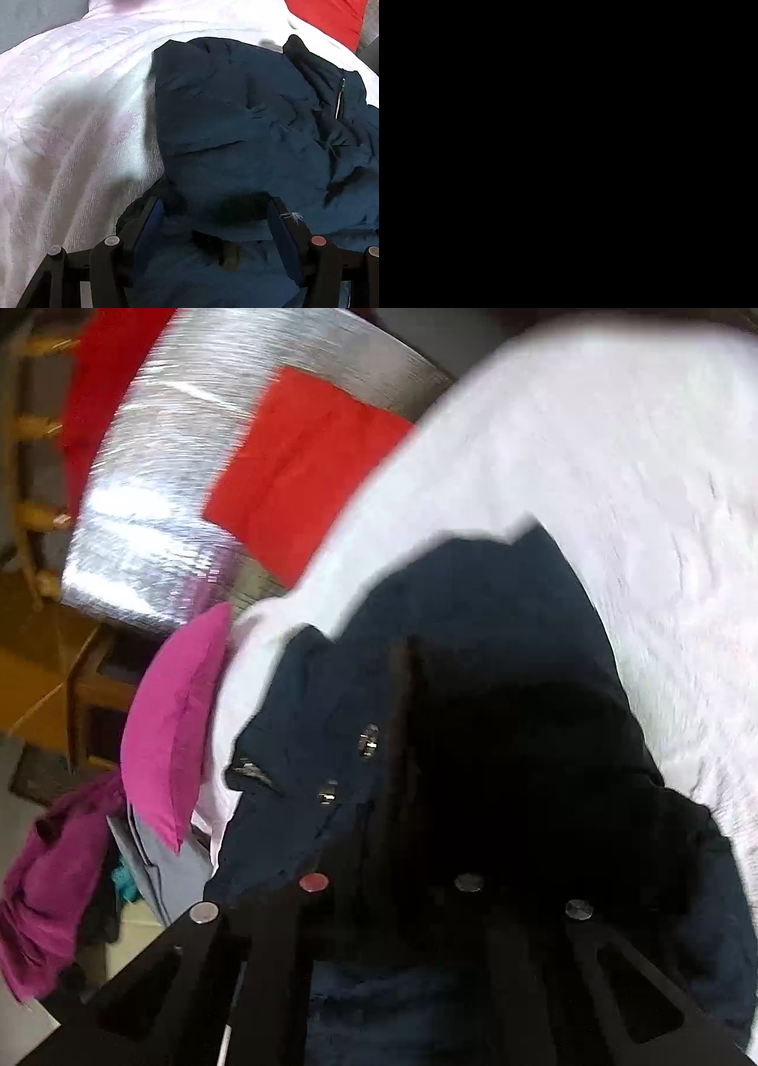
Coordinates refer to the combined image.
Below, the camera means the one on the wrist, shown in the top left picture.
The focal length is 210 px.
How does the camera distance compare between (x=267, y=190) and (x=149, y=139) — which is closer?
(x=267, y=190)

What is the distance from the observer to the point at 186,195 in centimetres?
12.3

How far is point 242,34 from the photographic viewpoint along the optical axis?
297mm

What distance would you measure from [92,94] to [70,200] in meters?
0.103

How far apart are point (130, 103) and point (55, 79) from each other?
104mm

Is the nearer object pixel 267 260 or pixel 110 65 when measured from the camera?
pixel 267 260

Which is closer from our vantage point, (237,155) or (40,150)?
(237,155)

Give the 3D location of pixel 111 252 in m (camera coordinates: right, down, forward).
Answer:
(-0.032, 0.039, 0.071)

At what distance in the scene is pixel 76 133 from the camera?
165 mm

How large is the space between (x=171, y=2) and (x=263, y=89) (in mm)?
255

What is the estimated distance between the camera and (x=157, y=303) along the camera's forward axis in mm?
115

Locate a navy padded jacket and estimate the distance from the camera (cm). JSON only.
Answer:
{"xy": [247, 126], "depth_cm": 13.3}

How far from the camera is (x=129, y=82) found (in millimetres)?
194

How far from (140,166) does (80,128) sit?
0.066 meters

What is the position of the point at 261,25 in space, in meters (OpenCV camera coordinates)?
(0.131, -0.245, 0.320)

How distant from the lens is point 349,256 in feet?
0.192

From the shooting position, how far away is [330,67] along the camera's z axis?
223 millimetres

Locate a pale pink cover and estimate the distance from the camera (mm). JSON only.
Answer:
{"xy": [45, 118], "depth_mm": 166}

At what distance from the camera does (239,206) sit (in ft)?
0.398
